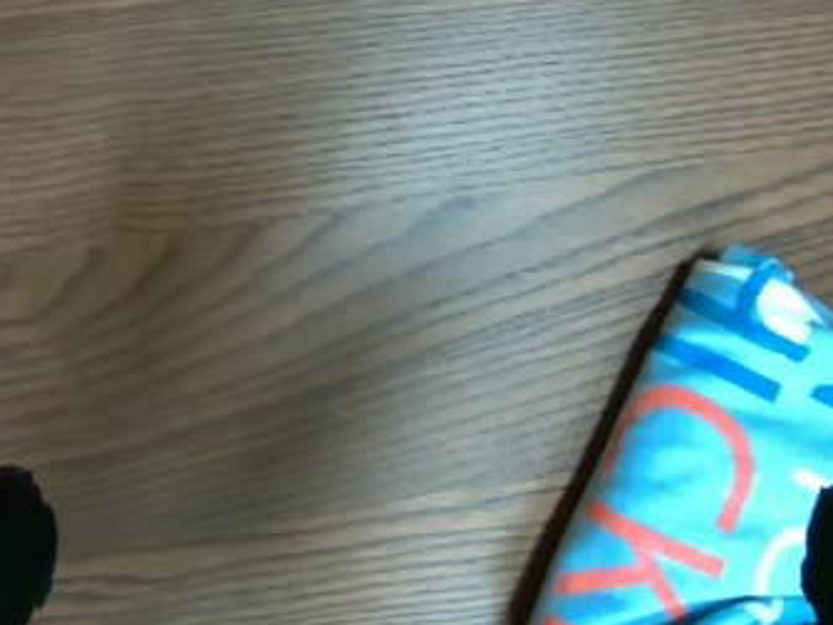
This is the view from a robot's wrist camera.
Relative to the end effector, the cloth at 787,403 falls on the right.
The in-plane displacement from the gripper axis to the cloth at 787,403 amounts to 5.2 inches right and 4.6 inches down.
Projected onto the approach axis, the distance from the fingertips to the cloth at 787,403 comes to 6.6 inches.
